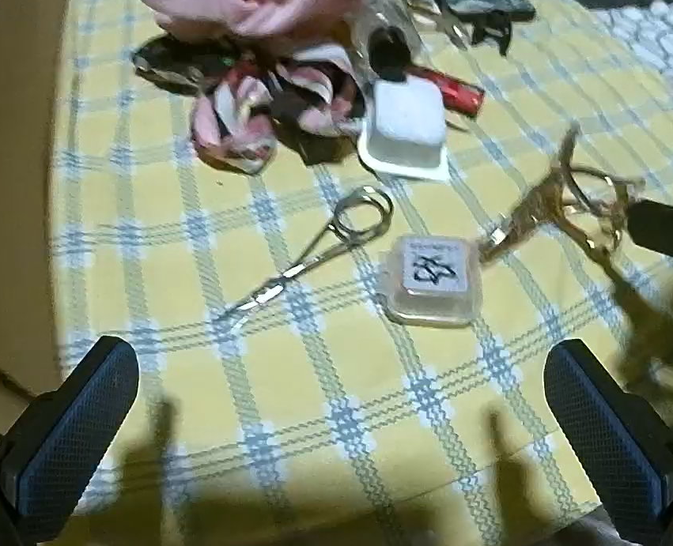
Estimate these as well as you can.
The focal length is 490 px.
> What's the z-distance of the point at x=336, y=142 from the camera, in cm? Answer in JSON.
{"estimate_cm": 21.7}
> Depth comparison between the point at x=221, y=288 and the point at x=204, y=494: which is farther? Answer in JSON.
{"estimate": "point at x=221, y=288"}
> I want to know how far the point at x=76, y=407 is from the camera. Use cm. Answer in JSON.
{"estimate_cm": 8.0}
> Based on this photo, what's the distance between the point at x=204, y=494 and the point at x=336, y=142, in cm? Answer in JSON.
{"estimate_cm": 15.7}
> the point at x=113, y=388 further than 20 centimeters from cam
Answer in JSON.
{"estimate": false}
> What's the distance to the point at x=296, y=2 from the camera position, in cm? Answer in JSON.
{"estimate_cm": 19.2}
